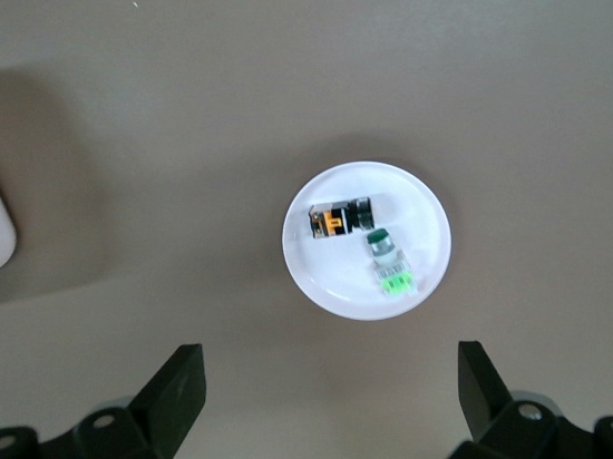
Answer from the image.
What about the switch located at (341, 221), within 60 centimetres of the jaw tips? Format: JSON
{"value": true}
